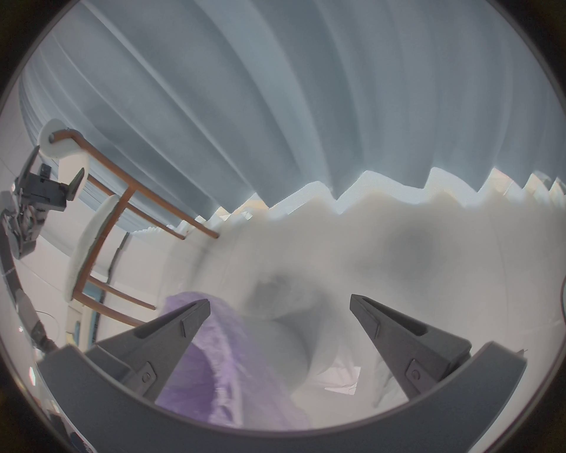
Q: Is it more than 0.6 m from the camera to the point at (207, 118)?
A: No.
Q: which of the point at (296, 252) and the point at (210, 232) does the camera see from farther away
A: point at (210, 232)
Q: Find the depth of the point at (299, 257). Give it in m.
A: 0.406
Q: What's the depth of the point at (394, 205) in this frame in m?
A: 0.339
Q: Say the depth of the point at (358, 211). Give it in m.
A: 0.386
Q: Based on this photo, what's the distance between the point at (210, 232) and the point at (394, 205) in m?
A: 0.657
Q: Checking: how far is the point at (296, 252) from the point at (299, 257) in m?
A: 0.016
